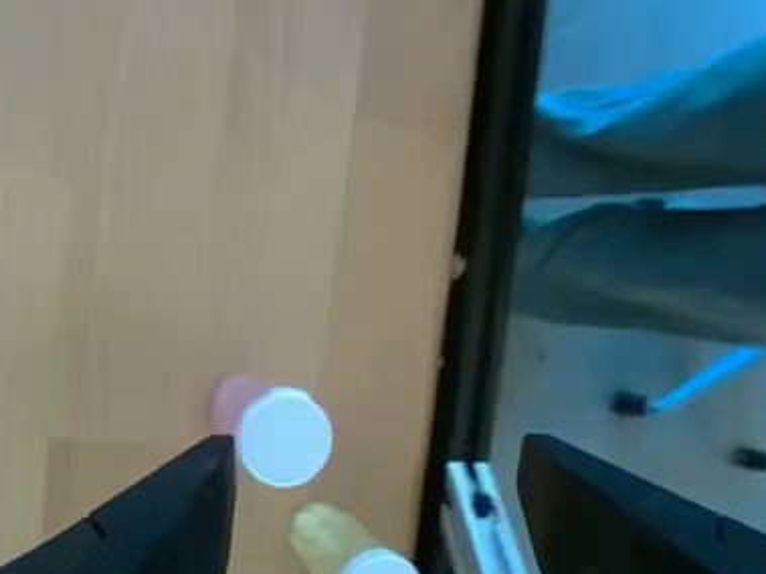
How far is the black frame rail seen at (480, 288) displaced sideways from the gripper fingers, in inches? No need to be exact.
2 inches right

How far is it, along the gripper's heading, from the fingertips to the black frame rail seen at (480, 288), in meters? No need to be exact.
0.17 meters

